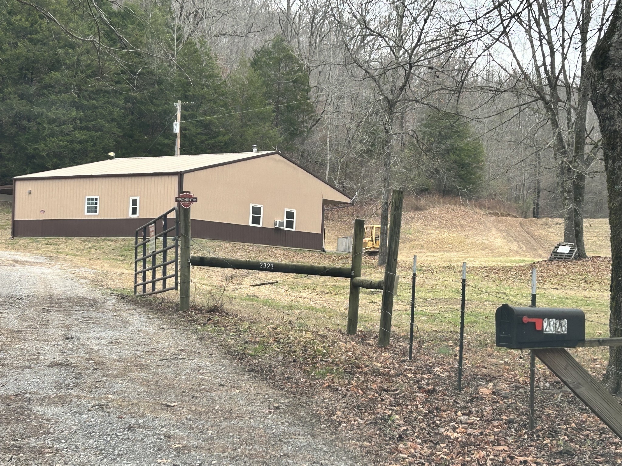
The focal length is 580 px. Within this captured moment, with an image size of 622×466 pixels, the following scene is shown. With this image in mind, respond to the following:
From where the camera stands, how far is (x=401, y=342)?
794cm

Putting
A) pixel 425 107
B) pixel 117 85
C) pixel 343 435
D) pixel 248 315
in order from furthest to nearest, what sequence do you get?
1. pixel 117 85
2. pixel 425 107
3. pixel 248 315
4. pixel 343 435

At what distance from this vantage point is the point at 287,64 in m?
48.2

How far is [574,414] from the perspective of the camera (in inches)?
203

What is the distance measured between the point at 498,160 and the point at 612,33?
3908cm

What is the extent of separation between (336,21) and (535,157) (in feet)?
96.3

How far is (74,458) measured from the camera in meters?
3.82

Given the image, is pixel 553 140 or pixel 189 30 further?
pixel 189 30

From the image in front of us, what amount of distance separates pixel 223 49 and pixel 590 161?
41.3 meters

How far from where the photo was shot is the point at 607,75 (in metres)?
5.16

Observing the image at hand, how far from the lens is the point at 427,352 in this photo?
7508mm

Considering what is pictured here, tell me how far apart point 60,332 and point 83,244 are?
18508 millimetres

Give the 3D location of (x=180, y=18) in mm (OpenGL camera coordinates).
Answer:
(-10551, 17445, -46625)

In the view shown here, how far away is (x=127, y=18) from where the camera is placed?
39031mm

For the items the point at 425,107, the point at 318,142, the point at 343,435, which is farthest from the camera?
the point at 318,142

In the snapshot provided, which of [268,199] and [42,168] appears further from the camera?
[42,168]

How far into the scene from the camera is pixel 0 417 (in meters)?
4.46

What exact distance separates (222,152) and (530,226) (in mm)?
25981

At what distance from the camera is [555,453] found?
4.34 meters

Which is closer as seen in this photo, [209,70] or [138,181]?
[138,181]

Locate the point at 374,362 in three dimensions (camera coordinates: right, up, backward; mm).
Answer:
(729, -1481, -6590)

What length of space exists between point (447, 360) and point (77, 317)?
545 centimetres

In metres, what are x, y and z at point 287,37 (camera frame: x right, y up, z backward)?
(-2.20, 18.07, -53.00)
